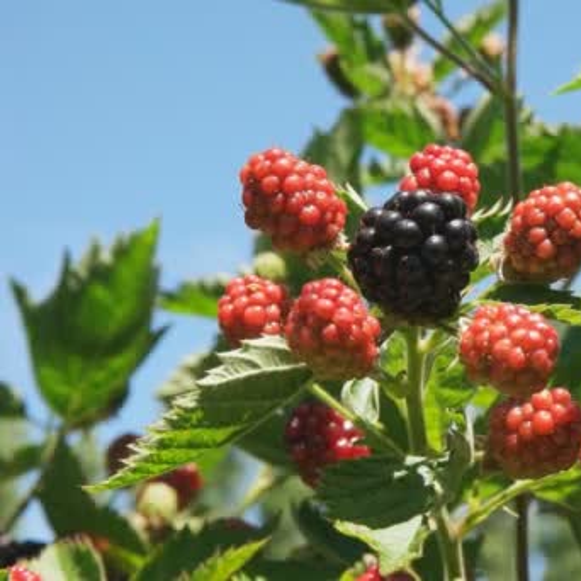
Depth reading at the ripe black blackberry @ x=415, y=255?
38.4 centimetres
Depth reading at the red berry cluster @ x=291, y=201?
40.1 centimetres
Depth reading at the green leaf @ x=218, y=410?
38.7 centimetres
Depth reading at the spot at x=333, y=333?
37.5 centimetres
